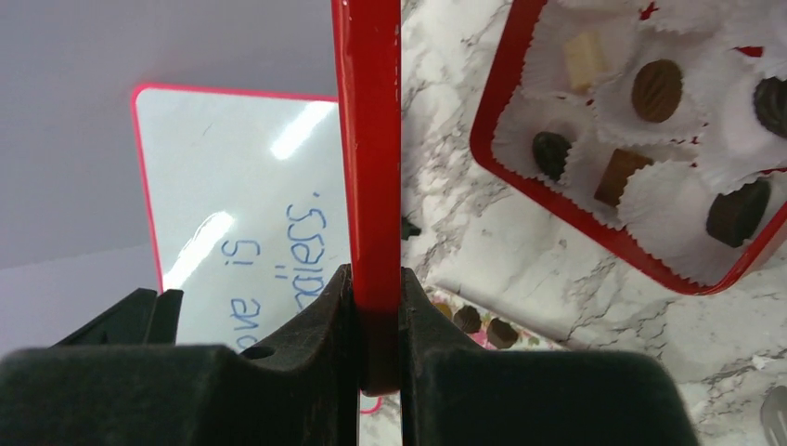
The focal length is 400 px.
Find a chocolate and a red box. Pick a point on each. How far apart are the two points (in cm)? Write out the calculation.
Chocolate: pixel (736, 213), depth: about 20.9 cm
Red box: pixel (615, 241), depth: about 24.0 cm
Difference across the image: about 4.9 cm
Depth difference = 24.0 - 20.9 = 3.1 cm
Straight-line distance = sqrt(difference across the image^2 + depth difference^2) = sqrt(4.9^2 + 3.1^2) = 5.8 cm
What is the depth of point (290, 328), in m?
0.090
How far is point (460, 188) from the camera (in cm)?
40.2
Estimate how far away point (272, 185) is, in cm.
45.7
